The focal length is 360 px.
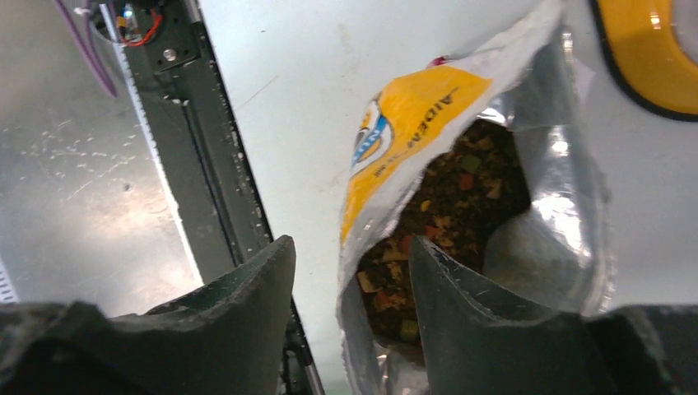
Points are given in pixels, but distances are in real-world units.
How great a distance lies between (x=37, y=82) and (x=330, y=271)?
1.642 ft

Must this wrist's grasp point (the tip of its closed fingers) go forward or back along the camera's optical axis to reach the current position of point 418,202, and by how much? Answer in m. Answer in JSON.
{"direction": "forward", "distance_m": 0.125}

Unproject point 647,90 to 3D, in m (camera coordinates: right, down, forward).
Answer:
(0.308, -0.112, 0.365)

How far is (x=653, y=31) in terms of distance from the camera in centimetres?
33.5

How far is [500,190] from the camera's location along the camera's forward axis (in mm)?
269

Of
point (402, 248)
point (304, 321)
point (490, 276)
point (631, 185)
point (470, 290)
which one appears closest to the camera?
point (470, 290)

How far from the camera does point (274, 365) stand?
0.114 meters

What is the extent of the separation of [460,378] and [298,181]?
401 mm

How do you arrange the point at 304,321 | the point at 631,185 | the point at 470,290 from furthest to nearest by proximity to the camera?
the point at 304,321
the point at 631,185
the point at 470,290

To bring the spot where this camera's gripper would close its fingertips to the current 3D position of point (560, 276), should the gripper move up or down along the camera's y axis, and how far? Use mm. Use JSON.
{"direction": "down", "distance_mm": 21}

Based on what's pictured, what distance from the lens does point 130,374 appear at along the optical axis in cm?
4.7

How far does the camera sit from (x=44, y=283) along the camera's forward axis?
1.857 feet

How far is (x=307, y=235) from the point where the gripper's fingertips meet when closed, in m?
0.332

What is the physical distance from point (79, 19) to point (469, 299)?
61.9cm

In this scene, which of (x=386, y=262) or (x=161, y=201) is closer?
(x=386, y=262)

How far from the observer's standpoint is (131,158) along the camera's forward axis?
0.496 m

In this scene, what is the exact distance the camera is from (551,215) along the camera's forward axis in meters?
0.170

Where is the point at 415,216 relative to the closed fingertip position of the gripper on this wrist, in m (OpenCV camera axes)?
(0.050, -0.004, 0.126)

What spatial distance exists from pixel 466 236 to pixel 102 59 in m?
0.523

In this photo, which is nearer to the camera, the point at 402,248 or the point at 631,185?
the point at 402,248

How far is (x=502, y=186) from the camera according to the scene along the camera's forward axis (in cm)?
26.8

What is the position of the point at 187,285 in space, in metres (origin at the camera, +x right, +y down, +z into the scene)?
(-0.242, 0.129, 0.519)

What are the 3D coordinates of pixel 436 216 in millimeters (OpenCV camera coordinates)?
(65, 14, 271)

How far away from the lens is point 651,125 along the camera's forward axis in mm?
381

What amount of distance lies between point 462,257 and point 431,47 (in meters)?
0.255

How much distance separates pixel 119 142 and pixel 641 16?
0.634 meters
